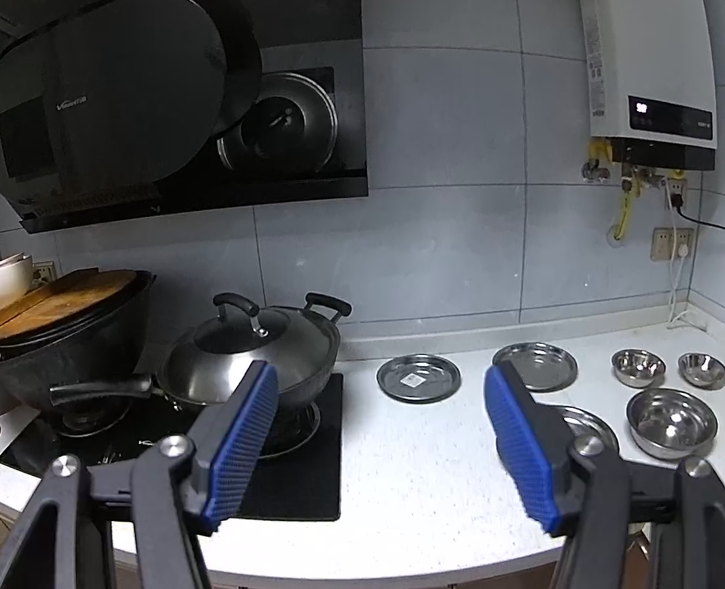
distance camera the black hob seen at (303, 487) about 52.0 cm
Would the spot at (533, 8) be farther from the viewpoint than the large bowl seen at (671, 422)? yes
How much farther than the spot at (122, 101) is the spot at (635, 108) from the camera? about 15.6 cm
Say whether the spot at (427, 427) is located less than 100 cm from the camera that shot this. yes
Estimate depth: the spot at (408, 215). about 76.5 cm
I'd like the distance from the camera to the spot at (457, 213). about 76.5 cm
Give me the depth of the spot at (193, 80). about 39.3 cm
